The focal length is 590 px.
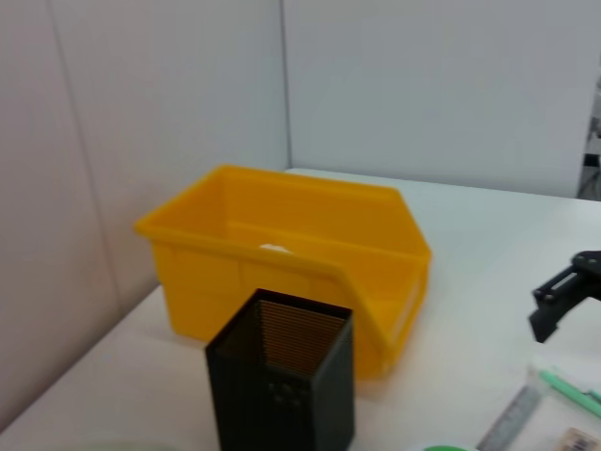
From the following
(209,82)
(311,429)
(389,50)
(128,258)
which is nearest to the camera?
(311,429)

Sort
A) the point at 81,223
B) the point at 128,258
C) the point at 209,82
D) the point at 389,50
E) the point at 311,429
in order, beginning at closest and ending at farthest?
the point at 311,429 < the point at 81,223 < the point at 128,258 < the point at 209,82 < the point at 389,50

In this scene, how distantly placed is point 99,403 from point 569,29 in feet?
2.065

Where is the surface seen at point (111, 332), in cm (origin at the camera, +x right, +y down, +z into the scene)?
(-17.2, 9.8, 53.4)

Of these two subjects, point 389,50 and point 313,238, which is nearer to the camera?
point 313,238

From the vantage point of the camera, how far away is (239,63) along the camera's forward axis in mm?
701

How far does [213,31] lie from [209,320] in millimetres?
325

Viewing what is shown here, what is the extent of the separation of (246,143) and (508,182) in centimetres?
34.8

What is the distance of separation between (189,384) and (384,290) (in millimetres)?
193

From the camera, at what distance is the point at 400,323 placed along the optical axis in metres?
0.454

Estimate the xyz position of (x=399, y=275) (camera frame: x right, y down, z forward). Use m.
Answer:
(0.088, 0.044, 0.526)

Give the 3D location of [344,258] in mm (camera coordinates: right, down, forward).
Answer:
(41, 31, 545)

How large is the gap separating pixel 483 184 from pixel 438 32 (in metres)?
0.208

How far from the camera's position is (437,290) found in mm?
577

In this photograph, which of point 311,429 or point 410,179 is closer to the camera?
point 311,429

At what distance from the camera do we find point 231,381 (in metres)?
0.344

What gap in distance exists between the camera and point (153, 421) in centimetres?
43.9

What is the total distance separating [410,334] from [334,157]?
1.269 feet

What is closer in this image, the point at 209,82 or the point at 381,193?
the point at 381,193

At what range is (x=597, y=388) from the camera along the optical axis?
0.452 meters

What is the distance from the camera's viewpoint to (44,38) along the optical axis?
0.436 meters

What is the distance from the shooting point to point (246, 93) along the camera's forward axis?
728 mm

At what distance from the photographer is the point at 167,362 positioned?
0.496 m
